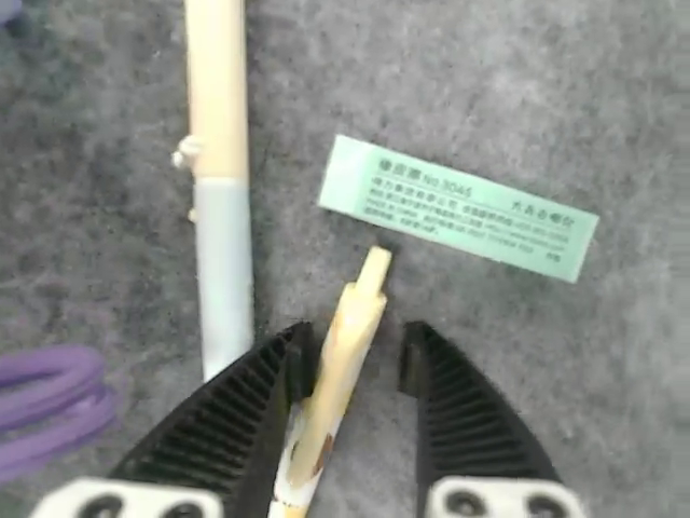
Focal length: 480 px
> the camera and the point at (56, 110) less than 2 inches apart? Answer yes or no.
no
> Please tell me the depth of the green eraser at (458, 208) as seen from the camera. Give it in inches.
approximately 4.1 inches
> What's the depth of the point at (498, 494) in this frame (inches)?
approximately 2.9 inches
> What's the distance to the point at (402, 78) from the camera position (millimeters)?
approximately 117 millimeters
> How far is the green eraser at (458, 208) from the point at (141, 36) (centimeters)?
approximately 8.4 centimeters
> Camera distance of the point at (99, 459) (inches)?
approximately 4.9 inches
